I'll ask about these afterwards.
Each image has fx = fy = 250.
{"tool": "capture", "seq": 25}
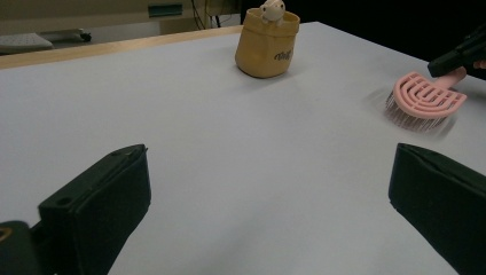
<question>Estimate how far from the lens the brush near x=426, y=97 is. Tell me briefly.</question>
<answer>Approximately 30.3 cm.</answer>
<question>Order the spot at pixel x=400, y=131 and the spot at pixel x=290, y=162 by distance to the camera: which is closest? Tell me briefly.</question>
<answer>It's the spot at pixel x=290, y=162.</answer>
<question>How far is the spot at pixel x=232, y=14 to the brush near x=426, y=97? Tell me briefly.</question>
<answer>~169.0 cm</answer>
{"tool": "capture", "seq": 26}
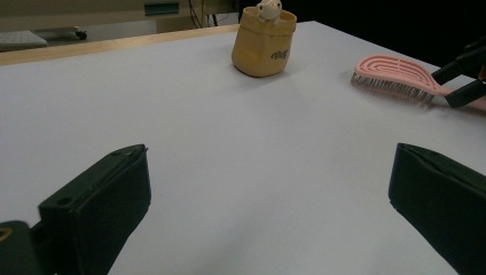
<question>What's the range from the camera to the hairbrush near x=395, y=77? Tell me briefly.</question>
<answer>35.3 cm.</answer>
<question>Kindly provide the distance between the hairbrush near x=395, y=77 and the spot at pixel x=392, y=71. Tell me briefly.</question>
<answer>Around 2.6 cm, point to point.</answer>
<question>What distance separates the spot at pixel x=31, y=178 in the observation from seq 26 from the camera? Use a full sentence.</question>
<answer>The spot at pixel x=31, y=178 in the observation from seq 26 sits about 17.8 cm away.</answer>
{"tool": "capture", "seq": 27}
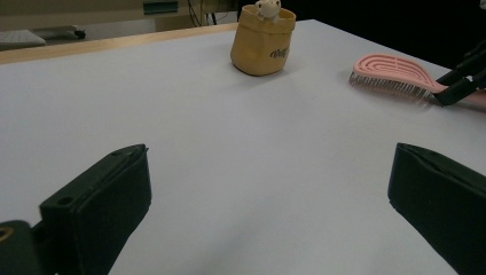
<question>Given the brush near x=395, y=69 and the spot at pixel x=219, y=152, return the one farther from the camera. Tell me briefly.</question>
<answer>The brush near x=395, y=69, by depth.</answer>
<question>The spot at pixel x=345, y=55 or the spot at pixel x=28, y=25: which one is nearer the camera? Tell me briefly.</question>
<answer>The spot at pixel x=345, y=55 is closest.</answer>
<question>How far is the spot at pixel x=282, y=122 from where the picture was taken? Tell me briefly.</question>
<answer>That's 27.3 cm.</answer>
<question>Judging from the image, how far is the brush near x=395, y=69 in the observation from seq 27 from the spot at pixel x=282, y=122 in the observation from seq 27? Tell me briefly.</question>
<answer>Roughly 23.6 cm in a straight line.</answer>
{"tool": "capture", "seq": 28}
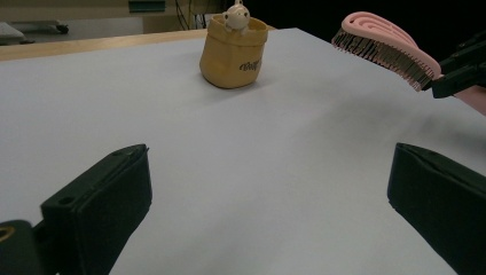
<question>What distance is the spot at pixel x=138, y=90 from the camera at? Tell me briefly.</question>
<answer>Close to 29.3 cm.</answer>
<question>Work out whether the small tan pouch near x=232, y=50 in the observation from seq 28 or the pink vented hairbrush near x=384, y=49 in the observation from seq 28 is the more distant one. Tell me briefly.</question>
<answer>Probably the small tan pouch.</answer>
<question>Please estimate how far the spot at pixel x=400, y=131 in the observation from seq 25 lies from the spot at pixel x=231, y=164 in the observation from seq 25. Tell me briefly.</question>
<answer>approx 21.7 cm</answer>
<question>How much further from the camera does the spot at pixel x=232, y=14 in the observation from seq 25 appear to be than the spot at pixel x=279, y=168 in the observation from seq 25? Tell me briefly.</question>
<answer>152.6 cm behind.</answer>
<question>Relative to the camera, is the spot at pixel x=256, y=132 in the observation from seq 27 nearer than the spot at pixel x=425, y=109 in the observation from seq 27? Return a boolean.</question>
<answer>True</answer>
